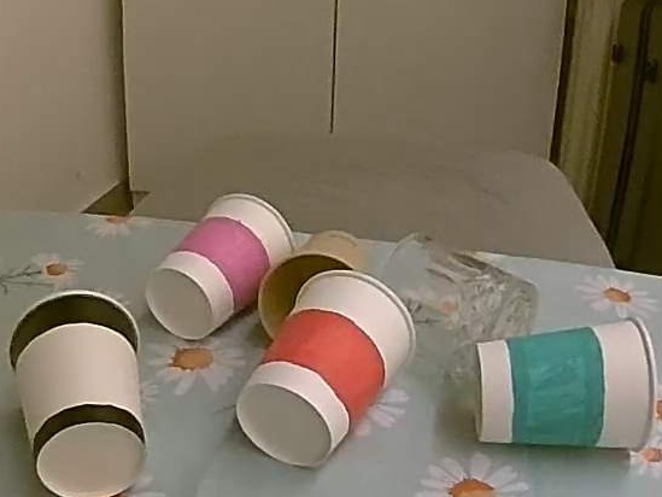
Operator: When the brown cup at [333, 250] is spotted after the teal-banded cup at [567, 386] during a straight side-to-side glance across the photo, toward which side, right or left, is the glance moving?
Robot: left
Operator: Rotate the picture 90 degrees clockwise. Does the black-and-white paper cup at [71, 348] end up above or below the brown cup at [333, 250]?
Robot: above
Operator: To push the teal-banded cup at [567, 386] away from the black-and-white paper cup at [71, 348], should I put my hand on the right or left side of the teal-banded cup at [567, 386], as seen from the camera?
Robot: left
